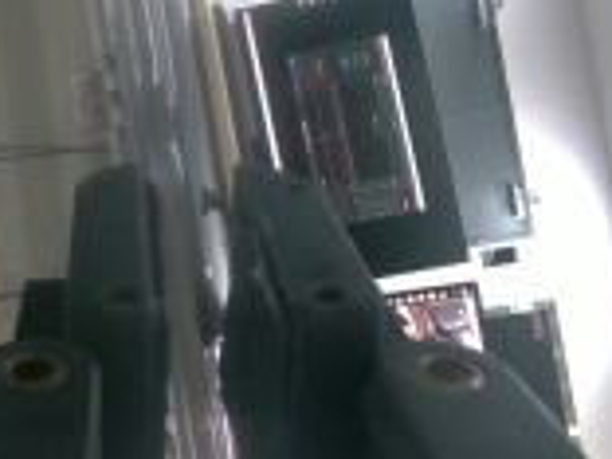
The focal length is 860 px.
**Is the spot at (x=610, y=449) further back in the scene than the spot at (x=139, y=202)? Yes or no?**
Yes

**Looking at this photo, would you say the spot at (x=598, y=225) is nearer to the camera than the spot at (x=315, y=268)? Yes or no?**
No

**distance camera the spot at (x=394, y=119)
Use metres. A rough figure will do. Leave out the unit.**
1.8

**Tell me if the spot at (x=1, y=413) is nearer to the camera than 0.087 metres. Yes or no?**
Yes

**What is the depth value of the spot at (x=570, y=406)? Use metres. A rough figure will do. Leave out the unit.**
4.4

